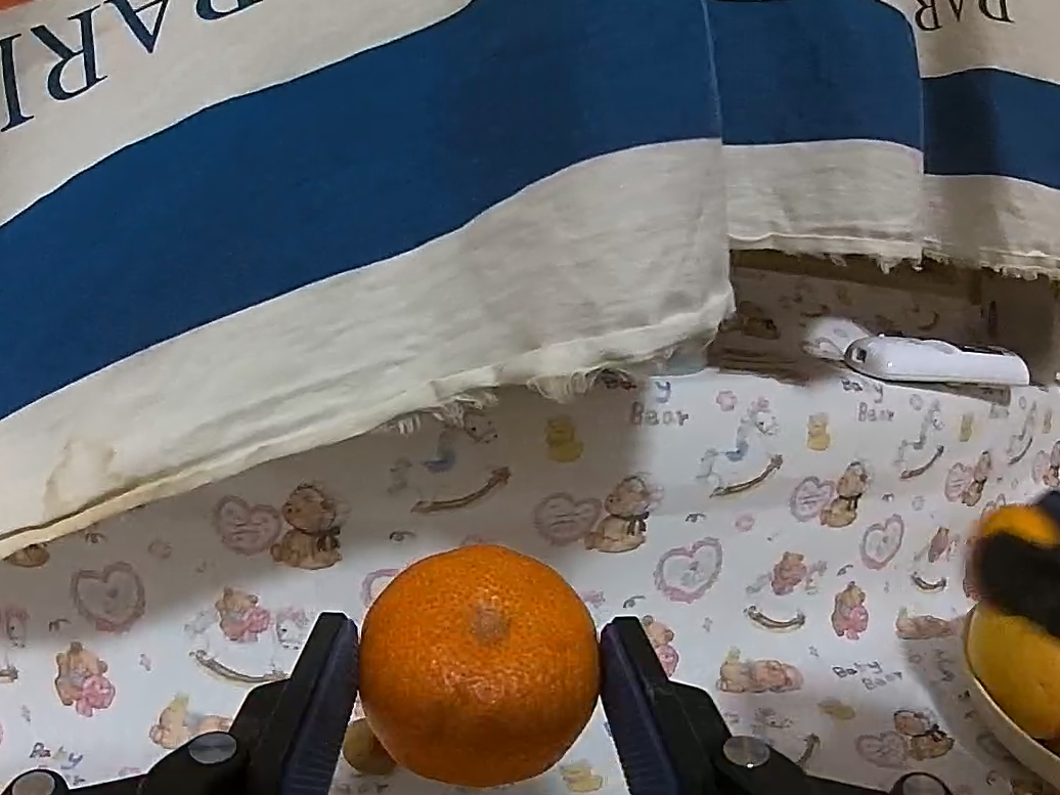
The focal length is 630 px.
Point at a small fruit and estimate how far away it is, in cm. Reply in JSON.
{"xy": [478, 686], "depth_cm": 10.3}
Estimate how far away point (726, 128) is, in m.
0.202
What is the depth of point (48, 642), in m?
0.226
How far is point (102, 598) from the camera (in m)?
0.232
